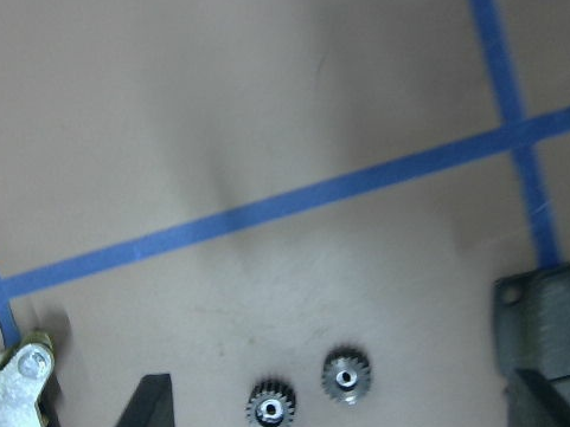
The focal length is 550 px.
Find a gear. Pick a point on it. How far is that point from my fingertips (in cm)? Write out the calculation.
Where the fingertips would meet: pixel (337, 383), depth: about 16.0 cm
Gear: pixel (271, 406), depth: about 25.5 cm
Ahead = object depth - fingertip depth = 25.5 - 16.0 = 9.5 cm
Right of the fingertips: about -2.3 cm
Down from the fingertips: about 4.4 cm
Distance = sqrt(ahead^2 + right^2 + down^2) = sqrt(9.5^2 + (-2.3)^2 + 4.4^2) = 10.7 cm
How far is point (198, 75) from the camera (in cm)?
24.6
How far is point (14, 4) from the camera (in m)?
0.250
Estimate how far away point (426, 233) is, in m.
0.242
